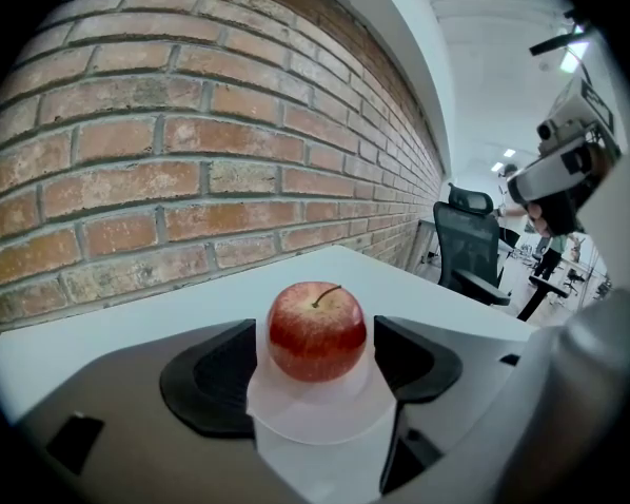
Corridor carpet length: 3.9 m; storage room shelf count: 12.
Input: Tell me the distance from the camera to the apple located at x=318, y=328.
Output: About 72 millimeters.
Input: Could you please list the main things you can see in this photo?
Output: An apple, a white table, a brick wall, an office chair, parts of a gripper and some people in the background are in view.
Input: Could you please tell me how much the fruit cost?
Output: Sorry, the photo can't show its price.
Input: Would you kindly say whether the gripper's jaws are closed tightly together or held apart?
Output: They are held apart.
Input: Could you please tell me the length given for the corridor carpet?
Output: It is 3.9 m.
